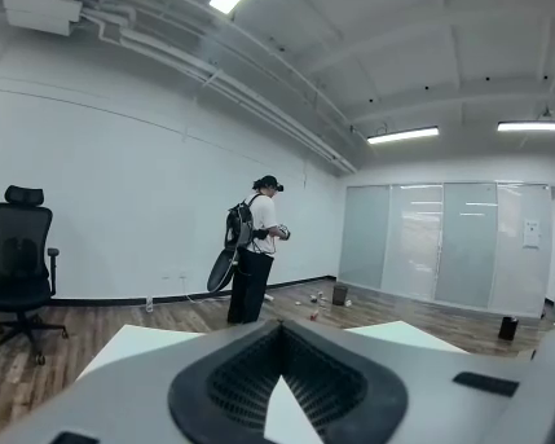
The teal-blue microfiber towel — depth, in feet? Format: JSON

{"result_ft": null}

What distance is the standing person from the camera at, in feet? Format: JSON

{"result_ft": 5.6}

